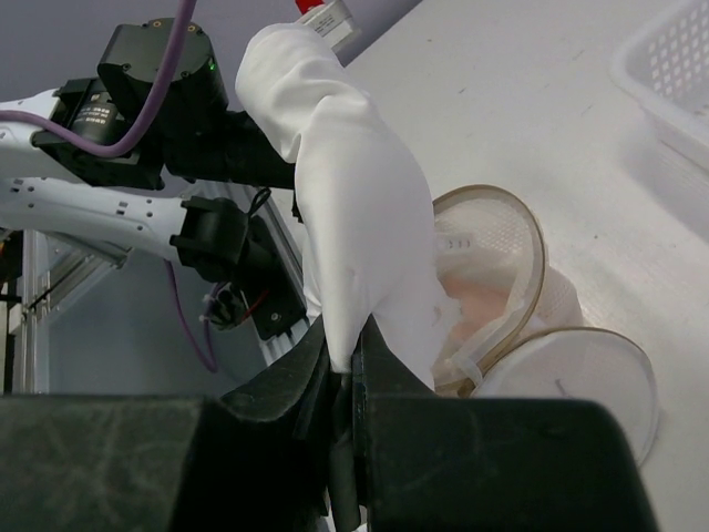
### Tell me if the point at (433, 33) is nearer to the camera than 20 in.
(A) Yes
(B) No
(B) No

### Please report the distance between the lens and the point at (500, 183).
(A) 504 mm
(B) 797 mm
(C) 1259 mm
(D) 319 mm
(A) 504 mm

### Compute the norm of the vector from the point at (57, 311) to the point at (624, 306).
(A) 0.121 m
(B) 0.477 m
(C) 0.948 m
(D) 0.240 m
(C) 0.948 m

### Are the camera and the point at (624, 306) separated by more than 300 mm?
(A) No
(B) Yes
(B) Yes

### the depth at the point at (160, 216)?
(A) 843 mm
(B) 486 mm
(B) 486 mm

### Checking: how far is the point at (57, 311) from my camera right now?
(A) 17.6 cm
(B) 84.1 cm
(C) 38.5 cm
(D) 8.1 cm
(B) 84.1 cm

